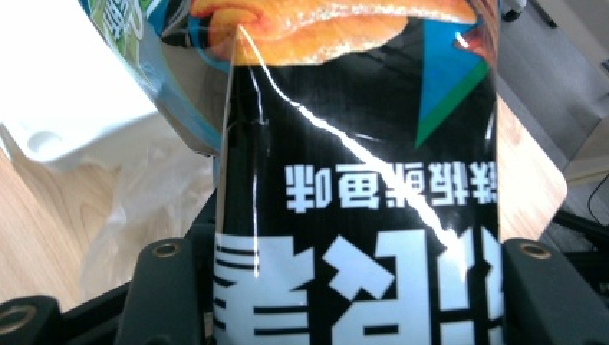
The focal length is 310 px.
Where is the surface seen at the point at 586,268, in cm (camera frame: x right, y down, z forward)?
(97.6, 33.1, 107.0)

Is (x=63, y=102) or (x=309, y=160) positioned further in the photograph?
(x=63, y=102)

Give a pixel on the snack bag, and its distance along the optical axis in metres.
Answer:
[359,180], 0.055 metres

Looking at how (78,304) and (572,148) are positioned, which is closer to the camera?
(78,304)

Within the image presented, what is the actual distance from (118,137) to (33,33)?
0.074 meters

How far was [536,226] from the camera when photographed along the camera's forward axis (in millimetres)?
366

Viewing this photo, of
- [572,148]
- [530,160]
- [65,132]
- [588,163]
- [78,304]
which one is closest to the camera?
[65,132]

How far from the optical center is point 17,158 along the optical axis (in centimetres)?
22.4

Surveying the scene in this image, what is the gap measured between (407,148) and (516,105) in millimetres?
1638

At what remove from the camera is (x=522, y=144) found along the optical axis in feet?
1.326

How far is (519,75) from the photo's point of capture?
4.758 feet

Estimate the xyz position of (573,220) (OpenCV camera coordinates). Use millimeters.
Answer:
(899, 161, 1032)

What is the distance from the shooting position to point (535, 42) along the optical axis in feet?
5.171

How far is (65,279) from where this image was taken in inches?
8.25

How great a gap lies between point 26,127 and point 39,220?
8.9 centimetres

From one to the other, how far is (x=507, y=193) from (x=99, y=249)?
16.34 inches

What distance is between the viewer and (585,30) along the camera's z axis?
1.039m

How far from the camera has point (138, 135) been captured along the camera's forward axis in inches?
7.97
